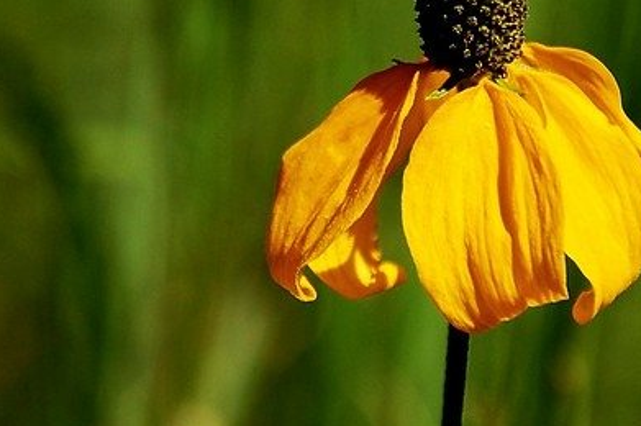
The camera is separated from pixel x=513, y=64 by 25 cm.
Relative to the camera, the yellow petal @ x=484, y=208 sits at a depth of 23 cm.
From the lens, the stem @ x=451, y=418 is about 23 cm away.
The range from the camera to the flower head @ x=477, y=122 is 24 cm.
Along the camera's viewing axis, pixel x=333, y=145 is 24 cm out.
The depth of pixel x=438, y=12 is 24 cm.
